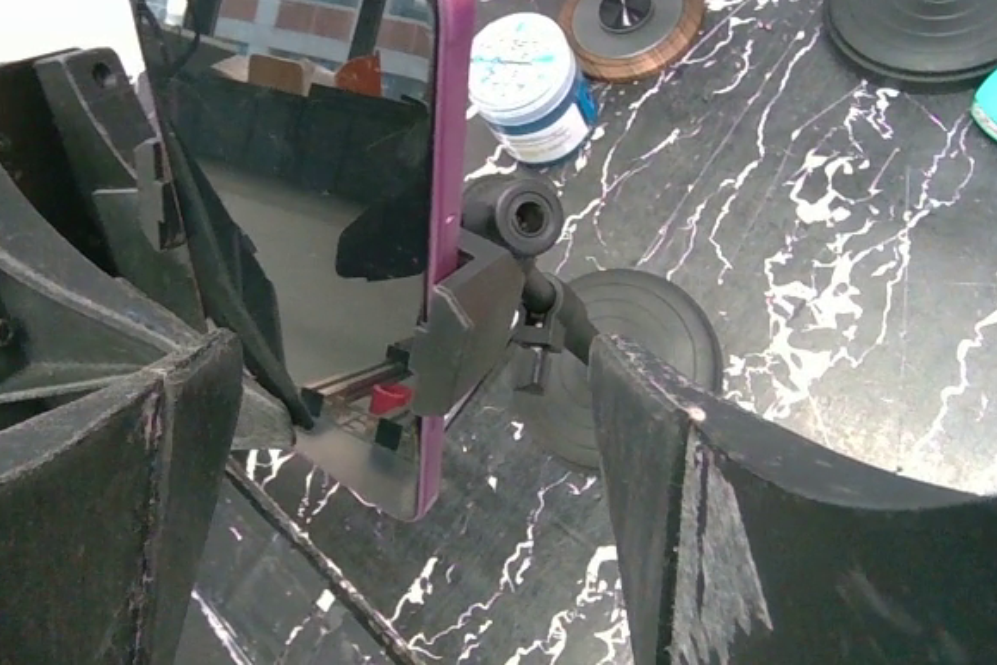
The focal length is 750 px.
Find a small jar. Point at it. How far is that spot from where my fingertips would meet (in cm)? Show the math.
Where the fingertips would meet: pixel (411, 348), depth ≈ 14.9 cm
Small jar: pixel (534, 80), depth ≈ 41.1 cm
Forward = object depth − fingertip depth = 41.1 − 14.9 = 26.2 cm
Right of the fingertips ≈ 5.4 cm
Down from the fingertips ≈ -11.6 cm
Total distance = √(forward² + right² + down²) = √(26.2² + 5.4² + (-11.6)²) = 29.2 cm
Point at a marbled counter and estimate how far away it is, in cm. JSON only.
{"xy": [839, 271], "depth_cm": 37.8}
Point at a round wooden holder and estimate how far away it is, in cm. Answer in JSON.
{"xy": [629, 11], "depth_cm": 47.1}
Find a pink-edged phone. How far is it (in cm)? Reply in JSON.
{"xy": [298, 166], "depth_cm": 14.0}
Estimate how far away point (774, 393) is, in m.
0.37
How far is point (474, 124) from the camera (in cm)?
50.4
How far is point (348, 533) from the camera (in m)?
0.44
